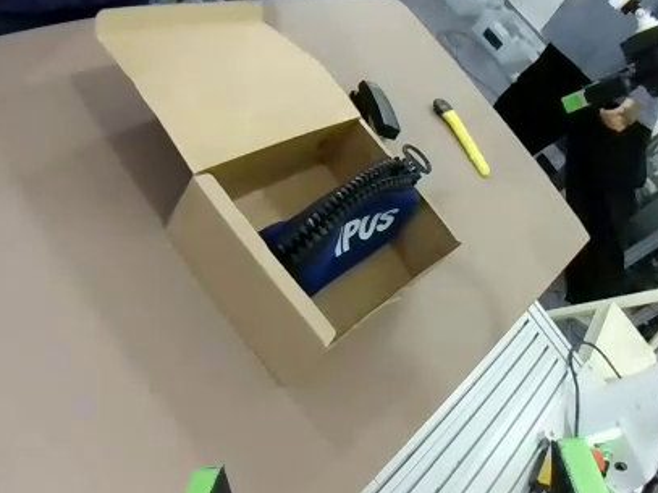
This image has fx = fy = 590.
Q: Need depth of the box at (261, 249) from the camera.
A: about 47.7 centimetres
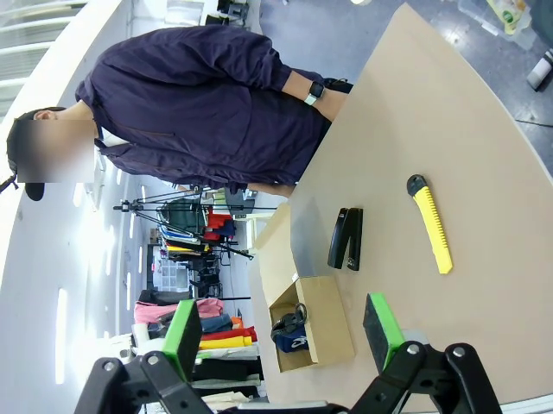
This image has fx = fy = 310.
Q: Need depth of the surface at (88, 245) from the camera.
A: about 396.5 centimetres
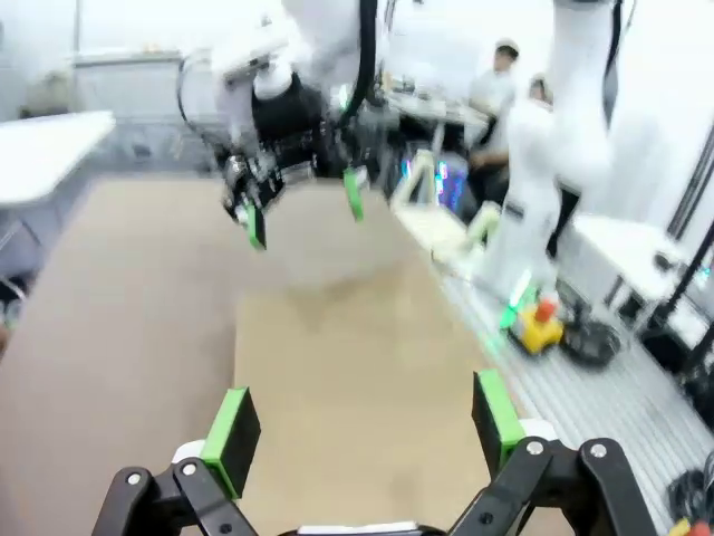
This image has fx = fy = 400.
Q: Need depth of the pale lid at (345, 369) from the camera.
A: about 33.0 centimetres
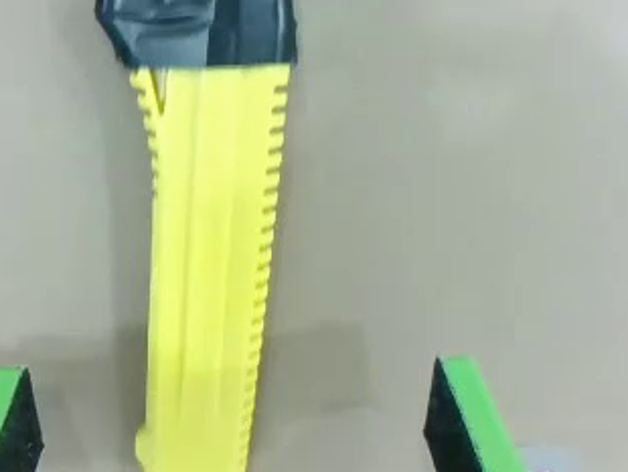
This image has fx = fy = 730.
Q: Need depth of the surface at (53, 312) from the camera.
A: about 15.2 centimetres
